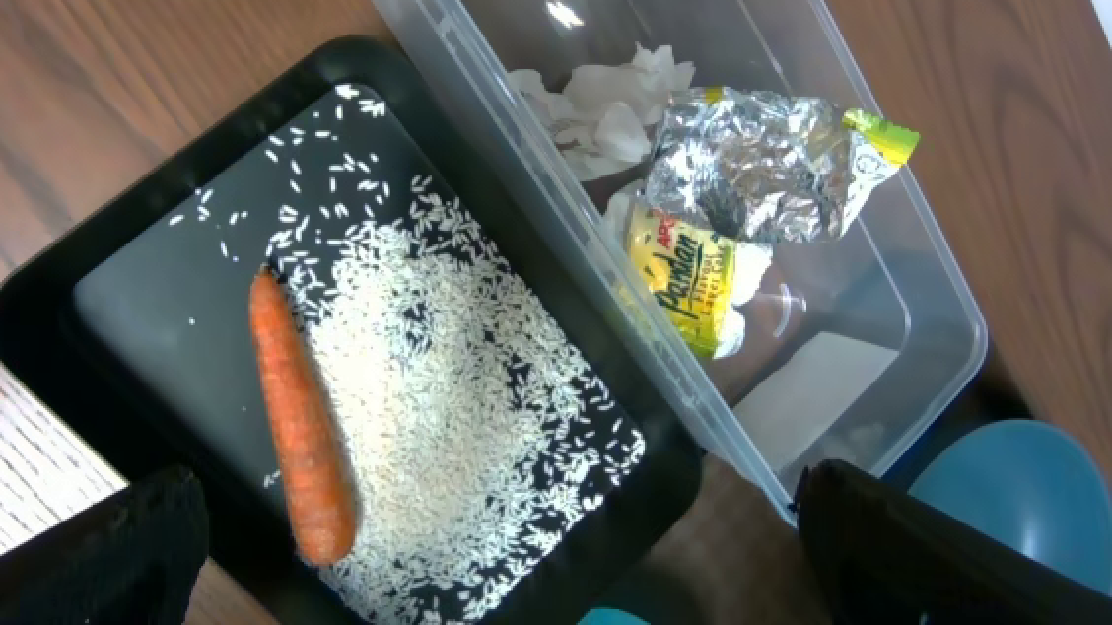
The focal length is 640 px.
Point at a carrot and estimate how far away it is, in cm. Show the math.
Location: (300, 416)
Edge pixels: (271, 269), (334, 562)
Size in pixels = sqrt((334 - 271)^2 + (562 - 269)^2) = 300 px
True size ≈ 13.0 cm
Distance = focal length * true size / size in pixels = 640 * 13.0 / 300 = 27.7 cm
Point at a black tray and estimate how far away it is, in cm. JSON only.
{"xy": [121, 290], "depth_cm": 26.9}
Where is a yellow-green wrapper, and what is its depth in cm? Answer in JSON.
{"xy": [691, 271], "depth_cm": 31.0}
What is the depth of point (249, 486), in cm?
28.9
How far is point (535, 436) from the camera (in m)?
0.328
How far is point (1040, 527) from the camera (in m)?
0.420
